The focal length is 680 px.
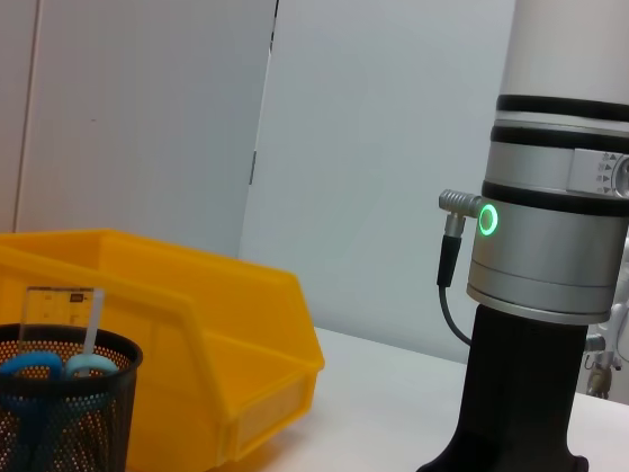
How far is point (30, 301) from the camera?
0.897 feet

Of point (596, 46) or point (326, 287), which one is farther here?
point (326, 287)

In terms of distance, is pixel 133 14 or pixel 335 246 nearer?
pixel 133 14

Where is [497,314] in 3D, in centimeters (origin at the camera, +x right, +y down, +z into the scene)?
(7.4, 3.2, 27.6)

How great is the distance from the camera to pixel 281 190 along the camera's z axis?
0.885 m

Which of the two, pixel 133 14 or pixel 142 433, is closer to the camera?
pixel 142 433

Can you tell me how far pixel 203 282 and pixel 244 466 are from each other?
145 mm

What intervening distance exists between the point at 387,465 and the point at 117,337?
0.765ft

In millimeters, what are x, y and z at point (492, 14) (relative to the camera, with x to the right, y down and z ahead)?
(199, -249, 783)

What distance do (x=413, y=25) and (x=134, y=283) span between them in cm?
54.2

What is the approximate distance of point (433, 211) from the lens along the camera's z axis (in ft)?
2.680

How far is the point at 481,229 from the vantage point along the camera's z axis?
11.02 inches

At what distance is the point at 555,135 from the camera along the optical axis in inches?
9.94

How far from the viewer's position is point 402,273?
833 millimetres

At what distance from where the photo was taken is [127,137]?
0.639 meters

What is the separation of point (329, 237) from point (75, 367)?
23.07 inches

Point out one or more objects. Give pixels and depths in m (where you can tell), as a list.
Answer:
- trash can (212, 357)
- pen holder (20, 447): 0.294 m
- clear ruler (60, 313)

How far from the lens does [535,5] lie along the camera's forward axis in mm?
256
